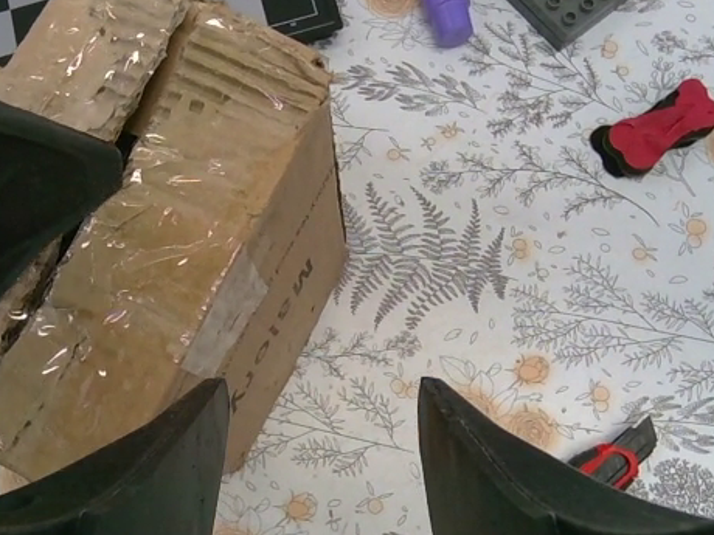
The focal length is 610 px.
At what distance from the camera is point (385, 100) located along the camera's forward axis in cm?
44.5

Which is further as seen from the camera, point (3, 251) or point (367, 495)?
point (367, 495)

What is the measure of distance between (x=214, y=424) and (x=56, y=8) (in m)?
0.170

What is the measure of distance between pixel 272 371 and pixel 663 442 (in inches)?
9.80

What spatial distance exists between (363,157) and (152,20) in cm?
23.9

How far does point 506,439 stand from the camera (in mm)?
103

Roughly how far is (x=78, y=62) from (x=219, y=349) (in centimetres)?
11.0

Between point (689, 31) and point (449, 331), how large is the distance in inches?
10.88

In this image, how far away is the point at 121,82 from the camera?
0.666ft

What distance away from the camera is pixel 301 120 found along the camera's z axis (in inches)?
8.06

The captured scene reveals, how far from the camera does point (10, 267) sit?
0.421 ft

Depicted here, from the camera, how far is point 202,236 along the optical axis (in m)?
0.195

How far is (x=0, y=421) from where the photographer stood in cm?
17.8

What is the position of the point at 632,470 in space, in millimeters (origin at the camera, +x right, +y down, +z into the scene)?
(165, 122, 362)

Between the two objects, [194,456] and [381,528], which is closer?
[194,456]

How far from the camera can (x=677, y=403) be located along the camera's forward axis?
0.387 metres

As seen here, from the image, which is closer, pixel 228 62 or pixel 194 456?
pixel 194 456

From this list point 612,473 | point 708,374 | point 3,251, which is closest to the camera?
point 3,251

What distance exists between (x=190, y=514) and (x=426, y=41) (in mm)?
416

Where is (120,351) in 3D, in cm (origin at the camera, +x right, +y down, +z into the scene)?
(-7.4, 2.6, 18.5)

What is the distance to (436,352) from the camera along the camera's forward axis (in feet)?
1.307

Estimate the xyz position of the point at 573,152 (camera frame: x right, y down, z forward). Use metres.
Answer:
(0.148, -0.078, 0.432)

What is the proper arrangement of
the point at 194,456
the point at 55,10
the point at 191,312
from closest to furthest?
the point at 194,456, the point at 191,312, the point at 55,10
